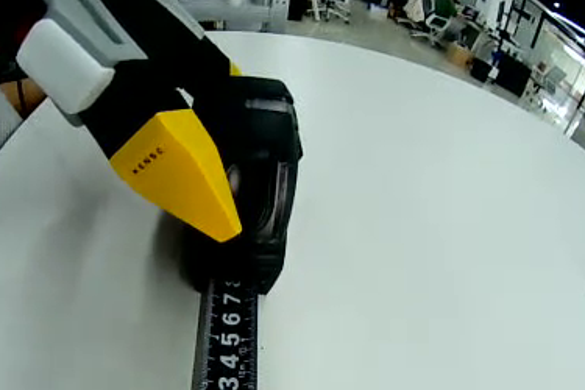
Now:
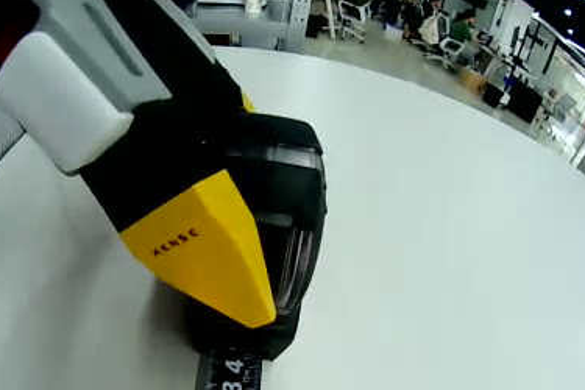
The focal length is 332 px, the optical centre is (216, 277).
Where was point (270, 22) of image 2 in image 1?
[253, 7]
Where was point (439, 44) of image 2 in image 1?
[424, 21]
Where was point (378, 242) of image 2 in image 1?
[363, 193]
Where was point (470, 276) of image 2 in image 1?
[454, 223]
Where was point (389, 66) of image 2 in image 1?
[374, 43]
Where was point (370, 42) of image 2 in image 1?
[355, 22]
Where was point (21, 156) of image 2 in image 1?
[23, 139]
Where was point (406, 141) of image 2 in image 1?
[387, 107]
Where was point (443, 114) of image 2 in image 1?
[425, 83]
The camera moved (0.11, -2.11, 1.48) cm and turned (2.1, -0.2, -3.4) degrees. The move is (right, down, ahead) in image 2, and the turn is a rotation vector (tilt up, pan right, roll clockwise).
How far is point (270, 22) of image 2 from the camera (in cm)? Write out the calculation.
In image 1: (253, 7)
Lens distortion: too large to triangulate
Depth ≈ 73.0 cm
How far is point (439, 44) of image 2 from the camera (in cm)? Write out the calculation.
In image 1: (424, 21)
Lens distortion: too large to triangulate
Depth ≈ 299.1 cm
